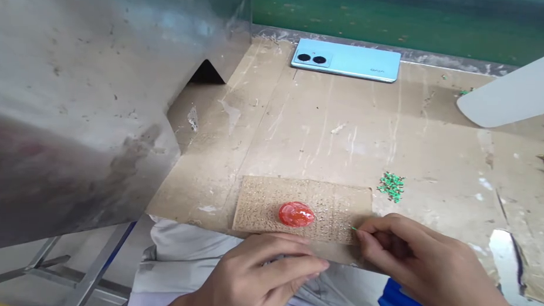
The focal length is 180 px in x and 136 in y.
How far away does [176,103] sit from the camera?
0.266 m

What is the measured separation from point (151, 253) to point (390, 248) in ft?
1.236

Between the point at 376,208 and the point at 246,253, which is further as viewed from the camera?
the point at 376,208

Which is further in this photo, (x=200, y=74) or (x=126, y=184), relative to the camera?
(x=200, y=74)

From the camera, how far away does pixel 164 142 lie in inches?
7.32

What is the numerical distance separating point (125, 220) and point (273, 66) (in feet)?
1.130

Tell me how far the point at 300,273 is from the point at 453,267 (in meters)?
0.119

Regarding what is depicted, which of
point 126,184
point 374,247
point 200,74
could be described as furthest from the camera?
point 200,74

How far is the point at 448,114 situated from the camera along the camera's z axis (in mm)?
305

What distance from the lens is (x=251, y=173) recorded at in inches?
9.26

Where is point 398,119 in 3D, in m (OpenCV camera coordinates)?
(0.180, -0.063, 0.293)

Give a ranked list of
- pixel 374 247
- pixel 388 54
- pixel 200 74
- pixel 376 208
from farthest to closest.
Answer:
pixel 388 54, pixel 200 74, pixel 376 208, pixel 374 247

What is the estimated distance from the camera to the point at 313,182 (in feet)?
0.779

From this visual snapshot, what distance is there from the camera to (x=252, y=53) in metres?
0.316

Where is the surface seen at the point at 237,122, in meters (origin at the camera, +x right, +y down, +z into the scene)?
(-0.051, -0.057, 0.263)

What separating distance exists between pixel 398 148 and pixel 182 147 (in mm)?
297

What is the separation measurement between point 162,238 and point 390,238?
335 mm

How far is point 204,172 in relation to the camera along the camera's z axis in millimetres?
229

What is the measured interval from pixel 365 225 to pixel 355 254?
4.7 cm

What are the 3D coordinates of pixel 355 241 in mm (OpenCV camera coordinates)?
(94, 135, 215)

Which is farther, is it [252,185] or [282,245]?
[252,185]

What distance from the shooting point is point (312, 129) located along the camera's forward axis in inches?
10.74

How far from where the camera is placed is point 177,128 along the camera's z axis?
0.823 feet
